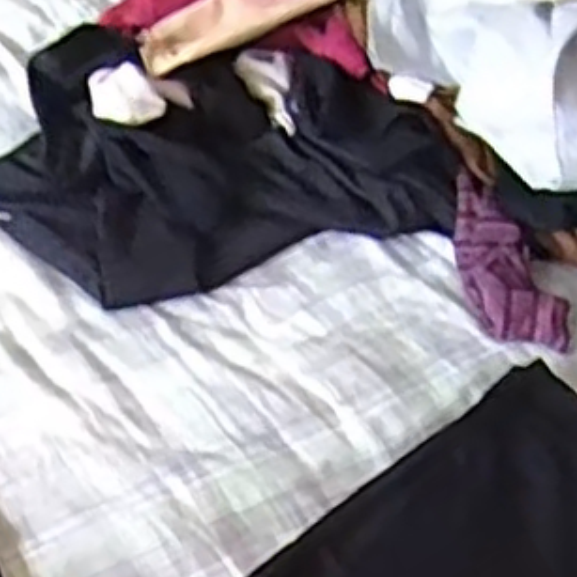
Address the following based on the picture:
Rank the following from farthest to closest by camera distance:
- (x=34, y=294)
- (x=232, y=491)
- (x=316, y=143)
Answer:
(x=316, y=143) → (x=34, y=294) → (x=232, y=491)

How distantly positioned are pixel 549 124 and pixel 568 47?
7.0 cm

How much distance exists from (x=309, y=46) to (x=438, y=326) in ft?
0.925

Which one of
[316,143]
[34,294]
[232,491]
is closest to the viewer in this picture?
[232,491]

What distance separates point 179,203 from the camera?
2.606ft

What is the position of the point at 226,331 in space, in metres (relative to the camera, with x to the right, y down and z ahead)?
(-0.041, 0.029, 0.735)

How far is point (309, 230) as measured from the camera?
813mm

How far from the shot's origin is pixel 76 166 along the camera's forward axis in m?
0.827

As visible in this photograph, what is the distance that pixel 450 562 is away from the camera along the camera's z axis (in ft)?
1.932

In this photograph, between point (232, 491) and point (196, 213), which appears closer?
point (232, 491)

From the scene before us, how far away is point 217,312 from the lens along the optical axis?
75.1 cm

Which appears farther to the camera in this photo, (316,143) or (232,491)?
(316,143)

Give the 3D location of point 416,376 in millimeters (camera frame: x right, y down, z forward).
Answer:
(81, 56, 707)

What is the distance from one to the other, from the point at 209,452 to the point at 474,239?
0.903 ft

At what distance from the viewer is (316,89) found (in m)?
0.862

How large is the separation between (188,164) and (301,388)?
0.700 feet

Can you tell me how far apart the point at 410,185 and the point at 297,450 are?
25.4 cm

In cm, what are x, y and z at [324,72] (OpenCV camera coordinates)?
(2.8, -16.6, 87.3)

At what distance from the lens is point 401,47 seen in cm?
88.8

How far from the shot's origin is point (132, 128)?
2.751 feet

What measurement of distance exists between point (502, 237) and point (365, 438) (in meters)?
0.217

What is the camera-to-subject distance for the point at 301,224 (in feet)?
2.683
